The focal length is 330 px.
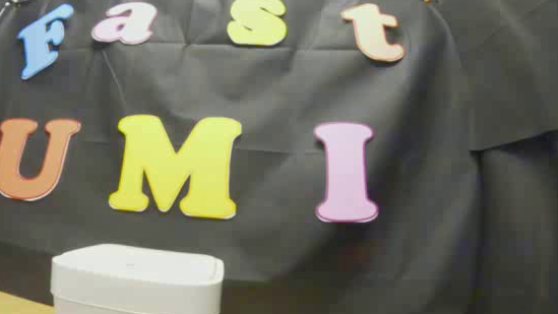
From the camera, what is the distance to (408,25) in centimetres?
100.4

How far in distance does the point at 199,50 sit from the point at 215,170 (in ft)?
1.476

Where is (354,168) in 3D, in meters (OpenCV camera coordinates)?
(0.204, 0.030, 0.860)

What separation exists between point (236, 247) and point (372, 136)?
19.92 inches

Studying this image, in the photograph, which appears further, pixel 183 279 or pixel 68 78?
pixel 68 78

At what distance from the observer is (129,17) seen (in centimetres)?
96.9

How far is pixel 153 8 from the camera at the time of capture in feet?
3.258

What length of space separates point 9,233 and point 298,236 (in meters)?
0.860

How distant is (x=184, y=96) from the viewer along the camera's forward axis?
91.2cm

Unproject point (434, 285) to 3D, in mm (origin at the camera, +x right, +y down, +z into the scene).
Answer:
(474, 393, 798)

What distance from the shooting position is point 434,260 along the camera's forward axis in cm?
81.5

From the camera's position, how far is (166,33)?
3.209ft

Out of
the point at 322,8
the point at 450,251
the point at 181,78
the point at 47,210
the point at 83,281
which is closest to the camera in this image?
the point at 83,281

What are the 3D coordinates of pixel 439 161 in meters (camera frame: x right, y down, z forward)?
(0.482, -0.001, 0.884)

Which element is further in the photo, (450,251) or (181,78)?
(181,78)

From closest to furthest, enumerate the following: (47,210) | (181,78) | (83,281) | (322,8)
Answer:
(83,281), (47,210), (181,78), (322,8)

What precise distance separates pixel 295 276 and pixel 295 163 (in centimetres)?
34.2

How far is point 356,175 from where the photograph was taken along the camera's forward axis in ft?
2.801

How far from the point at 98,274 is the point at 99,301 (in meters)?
0.035

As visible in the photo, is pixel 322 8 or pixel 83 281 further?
pixel 322 8

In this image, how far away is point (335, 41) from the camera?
995 millimetres

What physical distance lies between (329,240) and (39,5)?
1.490 meters

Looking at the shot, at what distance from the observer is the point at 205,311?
1.001ft
